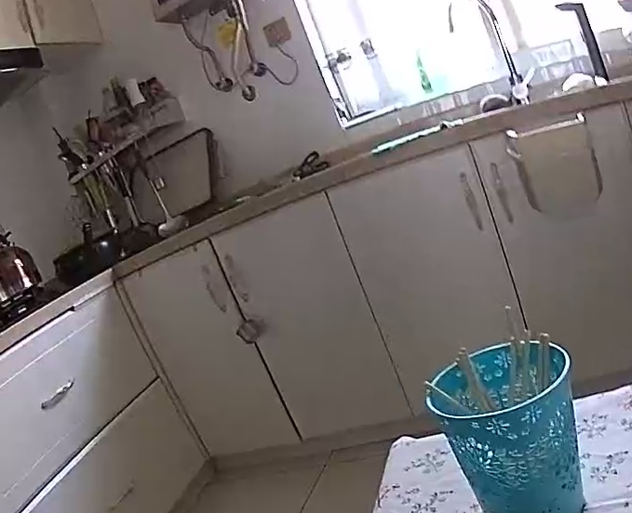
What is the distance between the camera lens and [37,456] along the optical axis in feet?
4.109

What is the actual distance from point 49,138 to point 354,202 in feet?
4.749

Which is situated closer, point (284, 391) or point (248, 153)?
point (284, 391)

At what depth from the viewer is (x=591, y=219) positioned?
1203mm

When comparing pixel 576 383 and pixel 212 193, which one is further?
pixel 212 193

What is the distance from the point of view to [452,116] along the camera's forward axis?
67.10 inches

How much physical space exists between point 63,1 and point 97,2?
17.2 centimetres

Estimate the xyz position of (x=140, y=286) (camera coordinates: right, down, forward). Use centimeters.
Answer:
(-53.7, 7.3, 169.2)

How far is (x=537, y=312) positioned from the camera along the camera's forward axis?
1309 mm

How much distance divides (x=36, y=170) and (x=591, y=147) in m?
2.048

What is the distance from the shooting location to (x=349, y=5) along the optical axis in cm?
185.3

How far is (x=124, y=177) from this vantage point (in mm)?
2094

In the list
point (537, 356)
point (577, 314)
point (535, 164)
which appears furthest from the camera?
point (577, 314)

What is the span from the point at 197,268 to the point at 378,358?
0.565 m

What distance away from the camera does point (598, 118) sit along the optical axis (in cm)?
113.9

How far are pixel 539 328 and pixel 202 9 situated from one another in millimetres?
1556

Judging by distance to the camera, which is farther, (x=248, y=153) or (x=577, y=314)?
(x=248, y=153)

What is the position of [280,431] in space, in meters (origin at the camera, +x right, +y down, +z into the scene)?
(-0.116, 0.523, 1.680)

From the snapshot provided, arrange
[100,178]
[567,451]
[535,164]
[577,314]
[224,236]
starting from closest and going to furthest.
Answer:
[567,451] < [535,164] < [577,314] < [224,236] < [100,178]

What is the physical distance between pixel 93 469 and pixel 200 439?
0.469 m

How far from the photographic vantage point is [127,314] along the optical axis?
171.7 centimetres

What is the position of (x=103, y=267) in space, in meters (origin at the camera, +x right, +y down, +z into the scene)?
(-0.691, 0.009, 1.779)

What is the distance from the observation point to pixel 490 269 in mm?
1322
